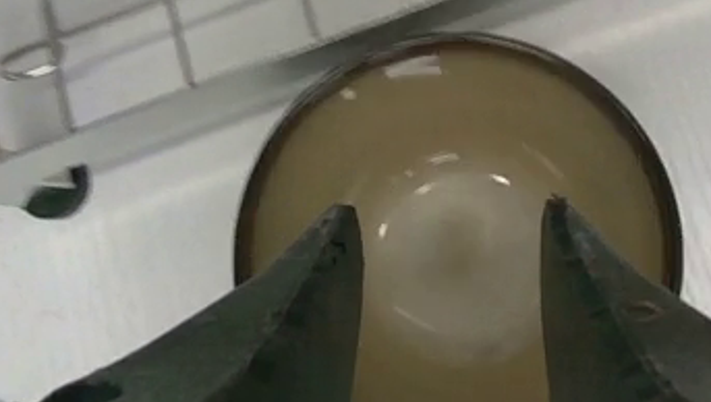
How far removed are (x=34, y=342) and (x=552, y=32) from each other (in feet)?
0.658

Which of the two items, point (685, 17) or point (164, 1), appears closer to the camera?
point (685, 17)

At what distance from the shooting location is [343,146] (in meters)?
0.251

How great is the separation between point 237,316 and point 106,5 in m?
0.245

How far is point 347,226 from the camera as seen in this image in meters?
0.131

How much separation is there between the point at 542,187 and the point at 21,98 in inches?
7.33

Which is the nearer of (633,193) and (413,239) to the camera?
(633,193)

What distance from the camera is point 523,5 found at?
0.929ft

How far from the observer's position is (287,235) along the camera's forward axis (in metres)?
0.247

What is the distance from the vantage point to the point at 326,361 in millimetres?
110

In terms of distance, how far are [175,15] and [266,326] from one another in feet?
0.773

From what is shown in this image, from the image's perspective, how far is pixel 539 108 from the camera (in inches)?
9.21

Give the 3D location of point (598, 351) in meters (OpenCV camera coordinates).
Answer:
(0.024, 0.015, 0.089)

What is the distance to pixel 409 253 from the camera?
0.269 meters

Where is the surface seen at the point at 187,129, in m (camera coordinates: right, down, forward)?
(-0.056, -0.025, 0.310)

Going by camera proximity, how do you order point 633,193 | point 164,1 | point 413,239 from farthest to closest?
point 164,1, point 413,239, point 633,193

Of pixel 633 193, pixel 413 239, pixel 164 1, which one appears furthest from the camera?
pixel 164 1

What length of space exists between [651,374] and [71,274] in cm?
26.7

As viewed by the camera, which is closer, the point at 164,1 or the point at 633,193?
the point at 633,193

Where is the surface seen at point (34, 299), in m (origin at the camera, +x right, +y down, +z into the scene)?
(-0.106, 0.031, 0.319)

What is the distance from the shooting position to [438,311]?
0.265 m

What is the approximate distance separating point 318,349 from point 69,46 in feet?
0.809

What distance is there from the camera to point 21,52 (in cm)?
32.7
